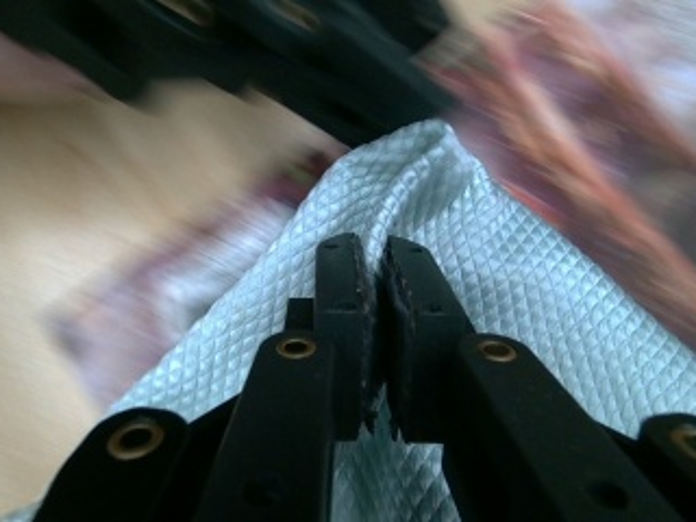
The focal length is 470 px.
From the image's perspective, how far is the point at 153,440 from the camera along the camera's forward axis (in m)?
0.056

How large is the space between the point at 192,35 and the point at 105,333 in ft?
0.249

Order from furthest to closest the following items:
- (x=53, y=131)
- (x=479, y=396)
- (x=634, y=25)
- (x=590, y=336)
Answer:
(x=634, y=25), (x=53, y=131), (x=590, y=336), (x=479, y=396)

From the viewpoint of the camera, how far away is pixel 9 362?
0.110 m

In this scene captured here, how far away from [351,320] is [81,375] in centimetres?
7.7

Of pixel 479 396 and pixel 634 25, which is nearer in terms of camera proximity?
pixel 479 396

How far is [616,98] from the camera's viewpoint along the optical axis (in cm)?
14.2

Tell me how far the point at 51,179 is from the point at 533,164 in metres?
0.132

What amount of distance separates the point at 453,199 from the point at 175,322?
7.3 cm

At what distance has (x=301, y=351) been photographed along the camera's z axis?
0.070 metres

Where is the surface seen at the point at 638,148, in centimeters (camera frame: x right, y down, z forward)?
(8.3, -3.2, 13.9)

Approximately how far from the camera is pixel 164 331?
115 mm

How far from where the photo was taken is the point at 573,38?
5.77 inches

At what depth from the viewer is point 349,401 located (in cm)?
7.5

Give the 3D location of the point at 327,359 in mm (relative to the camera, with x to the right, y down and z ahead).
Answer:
(-3, 14, 66)

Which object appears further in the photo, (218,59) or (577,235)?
(577,235)

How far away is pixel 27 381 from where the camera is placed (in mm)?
110
